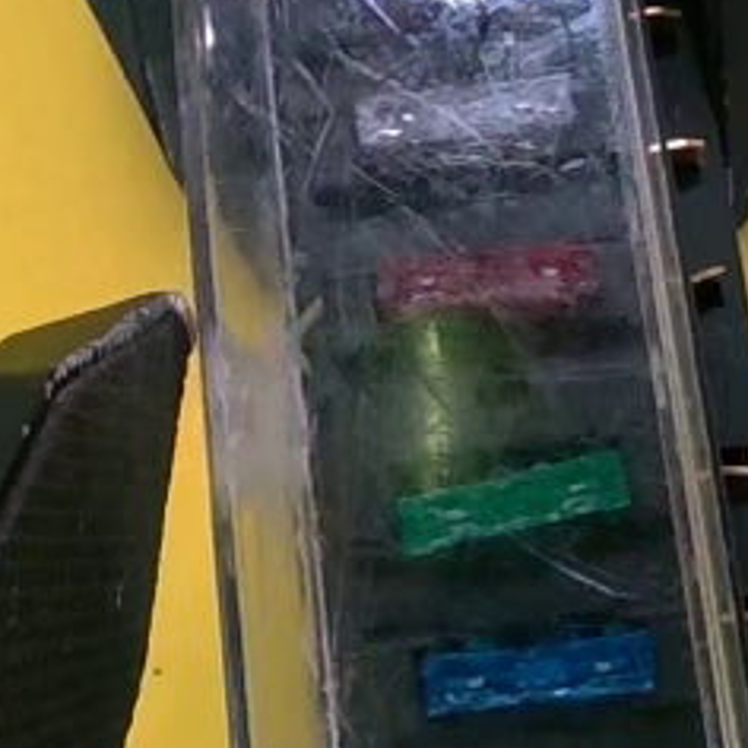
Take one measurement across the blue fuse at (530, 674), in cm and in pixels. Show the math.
True span ≈ 2.0 cm
Edge pixels: (422, 687), (655, 661)
Span in the image = √((655 - 422)² + (687 - 661)²) = 234 px
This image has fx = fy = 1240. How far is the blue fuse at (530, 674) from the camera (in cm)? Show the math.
Distance from the camera = focal length × true span / span in the image = 1240 × 2.0 / 234 = 10.6 cm
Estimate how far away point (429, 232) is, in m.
0.11
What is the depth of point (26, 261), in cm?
14.4
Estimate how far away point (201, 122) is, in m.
0.11
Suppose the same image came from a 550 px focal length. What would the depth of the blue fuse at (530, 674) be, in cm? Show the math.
Distance from the camera = focal length × true span / span in the image = 550 × 2.0 / 234 = 4.7 cm
